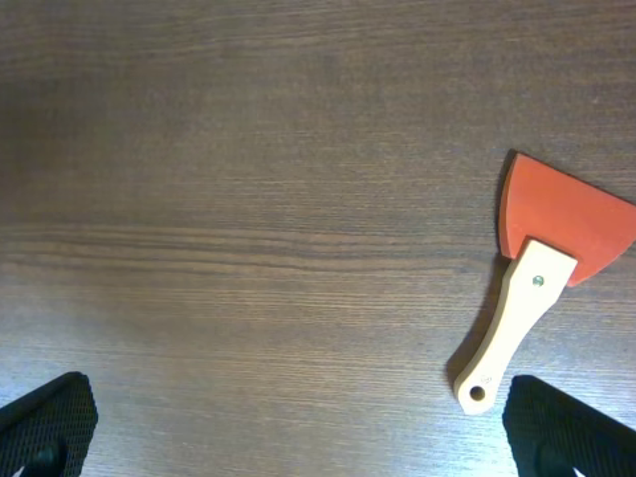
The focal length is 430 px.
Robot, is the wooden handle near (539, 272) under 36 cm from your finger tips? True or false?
True
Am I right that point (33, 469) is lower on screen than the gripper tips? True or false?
True
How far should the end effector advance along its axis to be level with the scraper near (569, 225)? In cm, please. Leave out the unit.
20.3
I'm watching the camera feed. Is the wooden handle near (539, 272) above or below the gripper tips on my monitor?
Above
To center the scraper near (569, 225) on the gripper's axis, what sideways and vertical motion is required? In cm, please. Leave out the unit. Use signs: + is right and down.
[18.9, 4.5]
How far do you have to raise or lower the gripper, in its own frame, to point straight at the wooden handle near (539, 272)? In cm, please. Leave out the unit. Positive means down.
7.3
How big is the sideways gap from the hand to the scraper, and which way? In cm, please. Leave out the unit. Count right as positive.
18.9
